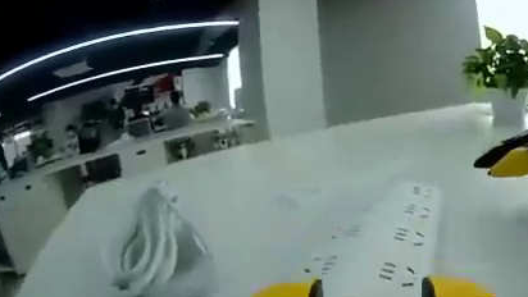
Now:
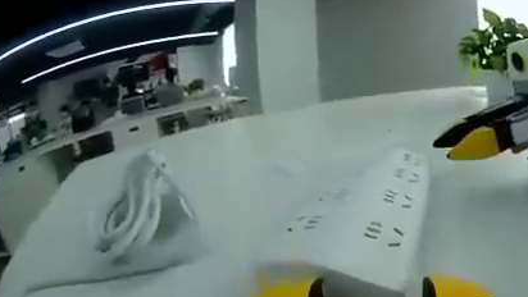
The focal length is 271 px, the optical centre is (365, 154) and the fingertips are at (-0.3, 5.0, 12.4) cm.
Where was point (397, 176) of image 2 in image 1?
[409, 210]
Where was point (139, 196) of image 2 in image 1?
[153, 234]
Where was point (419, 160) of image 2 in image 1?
[430, 191]
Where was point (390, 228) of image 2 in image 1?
[403, 267]
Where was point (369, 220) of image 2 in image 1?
[382, 258]
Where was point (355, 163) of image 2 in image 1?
[365, 193]
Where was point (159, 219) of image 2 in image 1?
[176, 258]
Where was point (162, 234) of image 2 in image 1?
[179, 271]
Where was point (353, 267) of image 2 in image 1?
out of view
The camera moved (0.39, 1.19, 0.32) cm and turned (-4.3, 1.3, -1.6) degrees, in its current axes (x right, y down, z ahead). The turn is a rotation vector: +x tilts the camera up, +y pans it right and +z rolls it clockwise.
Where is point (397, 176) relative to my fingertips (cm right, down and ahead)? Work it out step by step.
In image 1: (409, 210)
Lens distortion: too large to triangulate
Depth: about 22.5 cm
Right of the camera = (x - centre x) * depth / focal length = (397 - 365) * 22.5 / 271 = 2.7 cm
Down from the camera = (y - centre y) * depth / focal length = (176 - 154) * 22.5 / 271 = 1.8 cm
From the fingertips = (right, down, depth) - fingertips = (2.7, 1.8, 22.5) - (-0.3, 5.0, 12.4) = (3.0, -3.2, 10.1) cm
Would closing now pinch that exact spot? no
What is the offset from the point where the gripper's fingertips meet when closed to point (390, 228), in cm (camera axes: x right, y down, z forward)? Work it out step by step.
In image 1: (403, 267)
Lens distortion: too large to triangulate
Depth: about 15.8 cm
Right of the camera = (x - centre x) * depth / focal length = (390 - 365) * 15.8 / 271 = 1.5 cm
Down from the camera = (y - centre y) * depth / focal length = (228 - 154) * 15.8 / 271 = 4.3 cm
From the fingertips = (right, down, depth) - fingertips = (1.5, 4.3, 15.8) - (-0.3, 5.0, 12.4) = (1.8, -0.7, 3.4) cm
Would closing now pinch that exact spot? no
